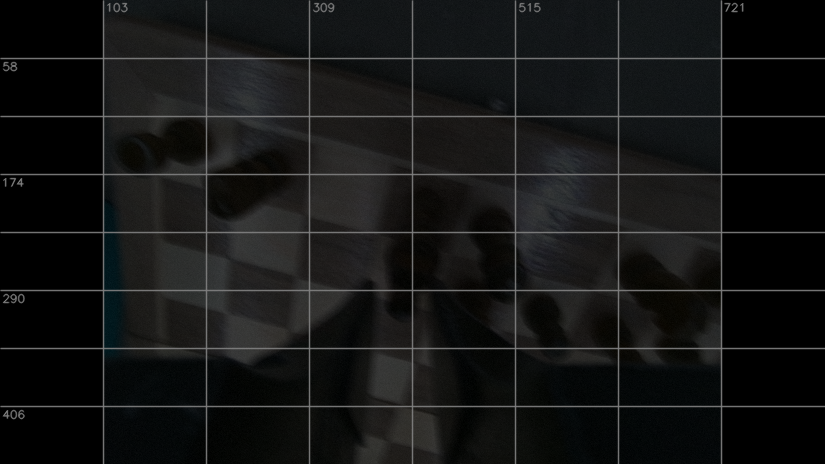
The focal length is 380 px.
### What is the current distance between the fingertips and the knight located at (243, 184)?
6.8 centimeters

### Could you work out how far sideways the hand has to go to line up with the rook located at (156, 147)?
7.8 centimeters to the left

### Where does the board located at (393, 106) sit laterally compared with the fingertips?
0.3 centimeters to the left

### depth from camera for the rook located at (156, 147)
11.9 centimeters

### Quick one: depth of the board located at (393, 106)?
13.5 centimeters

